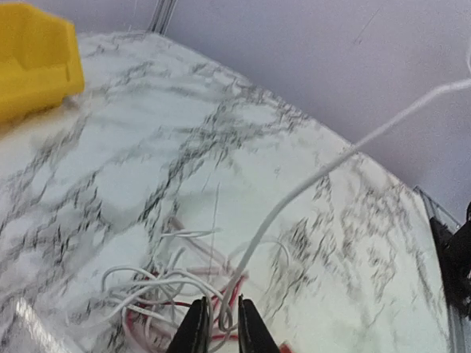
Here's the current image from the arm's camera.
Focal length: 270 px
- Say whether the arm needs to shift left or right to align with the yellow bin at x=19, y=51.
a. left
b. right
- a
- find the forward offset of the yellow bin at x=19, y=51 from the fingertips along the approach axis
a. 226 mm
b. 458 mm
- a
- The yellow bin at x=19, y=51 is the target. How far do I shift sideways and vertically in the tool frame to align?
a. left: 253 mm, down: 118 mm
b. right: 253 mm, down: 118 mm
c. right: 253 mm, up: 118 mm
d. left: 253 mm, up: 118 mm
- d
